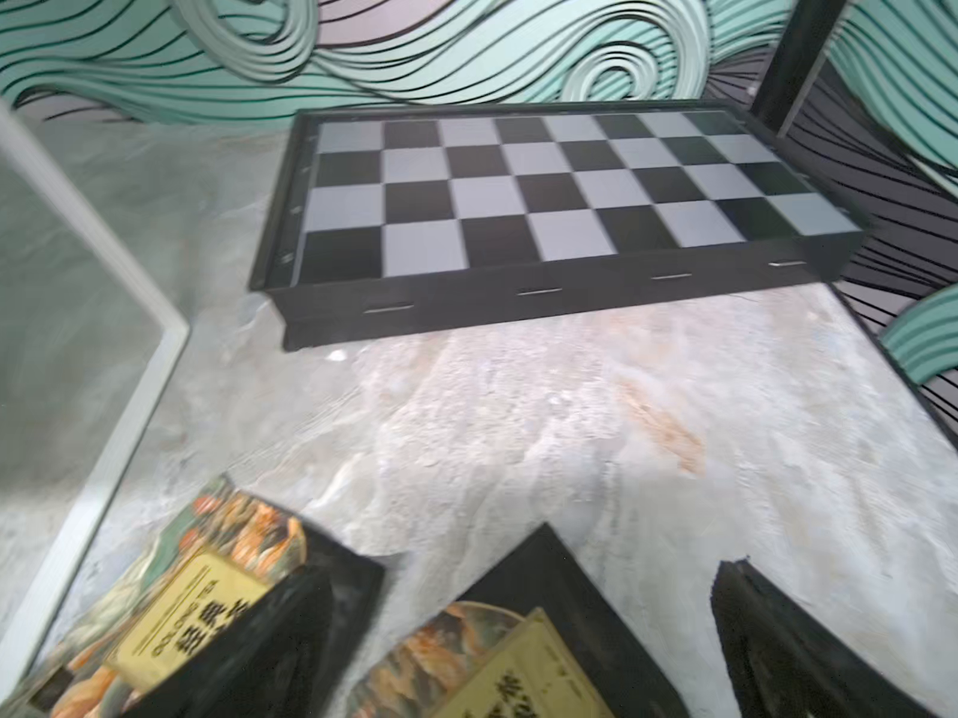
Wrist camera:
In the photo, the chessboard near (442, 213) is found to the left of the gripper.
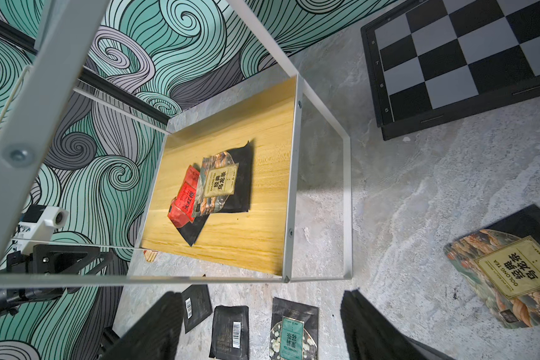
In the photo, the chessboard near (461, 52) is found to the right of the gripper.
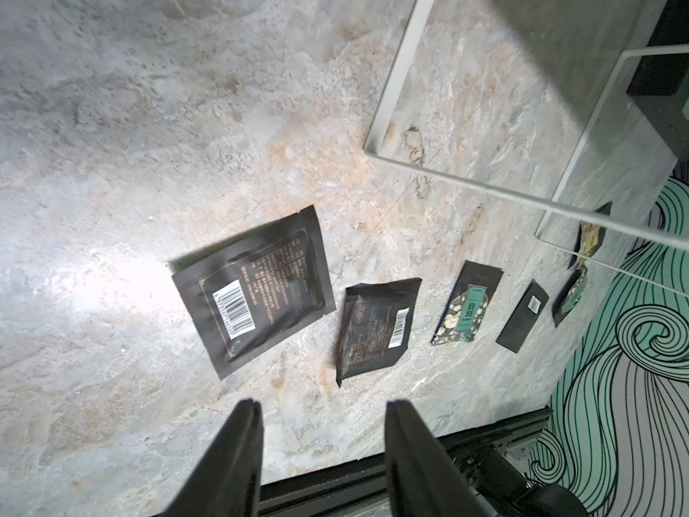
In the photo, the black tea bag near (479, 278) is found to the right of the gripper.
